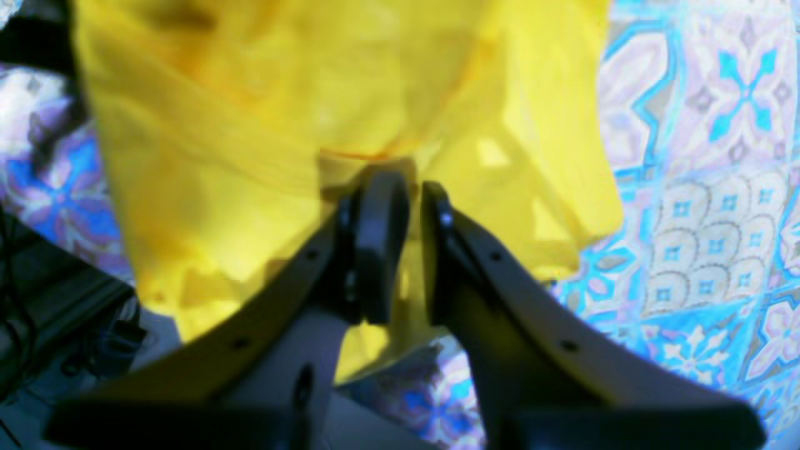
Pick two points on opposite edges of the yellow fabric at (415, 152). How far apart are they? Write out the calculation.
Actual span ≈ 22.1 cm
Endpoints: (107, 171), (600, 141)
Span in the image = √((600 - 107)² + (171 - 141)²) = 494 px
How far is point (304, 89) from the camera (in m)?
0.14
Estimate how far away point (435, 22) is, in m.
0.14
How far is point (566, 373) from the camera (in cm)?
5.2
